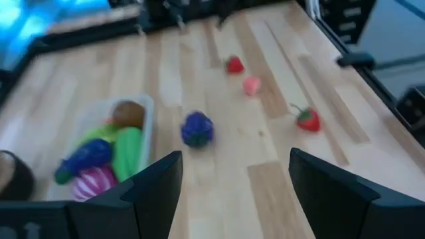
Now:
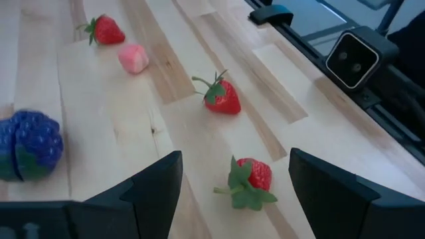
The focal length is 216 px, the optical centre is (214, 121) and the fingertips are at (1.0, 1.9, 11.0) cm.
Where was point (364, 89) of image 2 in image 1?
out of view
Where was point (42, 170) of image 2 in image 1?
[205, 145]
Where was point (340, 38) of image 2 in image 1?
[408, 88]
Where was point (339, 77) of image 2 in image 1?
[404, 118]
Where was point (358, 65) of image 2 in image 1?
[419, 111]
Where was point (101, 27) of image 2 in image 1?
[233, 63]
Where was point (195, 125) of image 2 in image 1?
[288, 135]
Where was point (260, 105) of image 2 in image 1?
[335, 129]
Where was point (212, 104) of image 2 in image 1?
[301, 123]
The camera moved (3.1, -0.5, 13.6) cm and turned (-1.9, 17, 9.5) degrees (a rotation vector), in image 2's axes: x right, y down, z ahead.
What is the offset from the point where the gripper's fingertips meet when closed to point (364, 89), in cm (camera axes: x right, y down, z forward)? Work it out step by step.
In image 1: out of view, so can't triangulate
Depth: about 22.0 cm
Right of the camera: about 15.5 cm
Down from the camera: about -3.3 cm
Offset = (right, down, depth) - fingertips = (15.5, -3.3, 22.0) - (1.0, 1.9, 11.0) = (14.5, -5.2, 11.0) cm
Between the fingers? no
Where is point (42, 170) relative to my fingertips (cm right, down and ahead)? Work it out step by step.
In image 1: (205, 145)
Lens distortion: small
Corrected for the turn = (205, 145) rotated by (1.9, -17, -9.5) degrees = (142, 146)
Shift in x = 142 - 42 = 100 px
Pixels from centre = 142 - 214 = -72 px
Depth = (focal length * move right - pixels from centre * move ahead) / shift = (216 * 3.1 - (-72) * 13.6) / 100 = (669.6 - (-979.2)) / 100 = 1648.8 / 100 = 16.5 cm
Right of the camera: about -13.3 cm
Down from the camera: about 3.7 cm
Offset = (right, down, depth) - fingertips = (-13.3, 3.7, 16.5) - (1.0, 1.9, 11.0) = (-14.3, 1.8, 5.5) cm
Between the fingers? no
